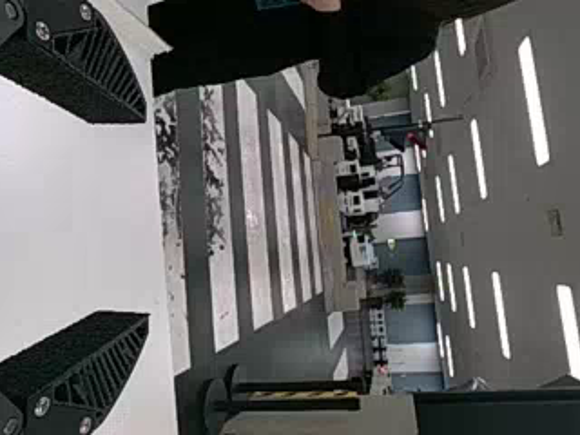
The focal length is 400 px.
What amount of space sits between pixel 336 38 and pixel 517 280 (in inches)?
194.51

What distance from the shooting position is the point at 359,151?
9923 millimetres

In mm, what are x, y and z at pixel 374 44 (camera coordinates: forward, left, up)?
(1064, -229, 471)

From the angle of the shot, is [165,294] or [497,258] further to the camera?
[497,258]

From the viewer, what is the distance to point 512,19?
4230 mm

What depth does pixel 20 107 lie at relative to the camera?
1.466 ft

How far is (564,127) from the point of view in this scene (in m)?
3.32

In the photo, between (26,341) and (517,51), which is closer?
(26,341)

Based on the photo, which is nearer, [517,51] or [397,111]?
[517,51]

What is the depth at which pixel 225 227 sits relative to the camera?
2.88m

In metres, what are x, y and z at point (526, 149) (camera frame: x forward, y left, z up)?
(4.226, -2.554, 0.734)

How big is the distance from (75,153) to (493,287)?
6.64 meters

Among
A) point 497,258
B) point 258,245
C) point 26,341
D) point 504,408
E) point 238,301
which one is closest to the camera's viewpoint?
point 26,341

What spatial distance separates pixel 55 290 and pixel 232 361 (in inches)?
96.86

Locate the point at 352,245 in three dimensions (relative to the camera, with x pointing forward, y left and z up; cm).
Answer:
(917.6, -145.3, -65.4)

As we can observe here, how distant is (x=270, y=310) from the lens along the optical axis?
372.7 cm

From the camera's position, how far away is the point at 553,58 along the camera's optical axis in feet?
11.13

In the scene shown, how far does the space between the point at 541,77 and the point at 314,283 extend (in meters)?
3.79

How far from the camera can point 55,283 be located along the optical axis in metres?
0.47

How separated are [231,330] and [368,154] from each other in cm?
812.7

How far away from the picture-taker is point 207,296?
248.2 centimetres

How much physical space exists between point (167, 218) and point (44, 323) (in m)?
1.74

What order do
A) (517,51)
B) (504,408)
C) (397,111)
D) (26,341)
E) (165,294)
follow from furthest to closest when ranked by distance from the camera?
(397,111)
(517,51)
(504,408)
(165,294)
(26,341)
